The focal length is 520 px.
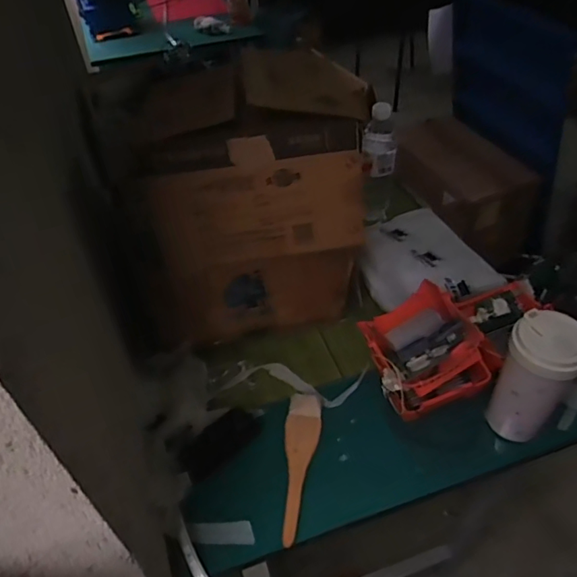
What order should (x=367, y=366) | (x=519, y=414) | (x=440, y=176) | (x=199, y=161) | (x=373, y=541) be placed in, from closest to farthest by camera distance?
(x=199, y=161) → (x=519, y=414) → (x=367, y=366) → (x=373, y=541) → (x=440, y=176)

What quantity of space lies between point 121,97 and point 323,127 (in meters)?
0.691

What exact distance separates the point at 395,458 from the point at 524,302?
315mm

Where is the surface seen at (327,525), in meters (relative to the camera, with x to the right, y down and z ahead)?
(0.048, 0.291, 0.637)

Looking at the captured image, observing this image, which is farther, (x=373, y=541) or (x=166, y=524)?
(x=373, y=541)

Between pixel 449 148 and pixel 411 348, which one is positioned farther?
pixel 449 148

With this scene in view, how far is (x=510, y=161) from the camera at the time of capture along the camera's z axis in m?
1.452

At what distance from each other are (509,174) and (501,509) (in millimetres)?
893

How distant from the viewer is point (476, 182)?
145.2cm

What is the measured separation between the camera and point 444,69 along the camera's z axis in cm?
172.2

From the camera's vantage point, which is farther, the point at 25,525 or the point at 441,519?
the point at 441,519

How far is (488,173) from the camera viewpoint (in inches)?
57.05

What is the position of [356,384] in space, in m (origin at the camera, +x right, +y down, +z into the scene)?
(0.098, 0.137, 0.739)

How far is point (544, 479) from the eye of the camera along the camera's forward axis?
126.8 centimetres

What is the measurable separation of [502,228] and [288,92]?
43.06 inches

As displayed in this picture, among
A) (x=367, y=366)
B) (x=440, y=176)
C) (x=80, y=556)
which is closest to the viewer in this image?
(x=80, y=556)

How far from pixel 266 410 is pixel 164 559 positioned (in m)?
0.228

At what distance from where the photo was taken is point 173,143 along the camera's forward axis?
23.33 inches

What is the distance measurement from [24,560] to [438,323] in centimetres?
52.5

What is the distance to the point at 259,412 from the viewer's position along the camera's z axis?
0.744 m

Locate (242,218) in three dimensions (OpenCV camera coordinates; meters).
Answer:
(-0.057, -0.087, 0.642)

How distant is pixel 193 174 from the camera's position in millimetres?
599

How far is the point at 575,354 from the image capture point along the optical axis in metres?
0.575
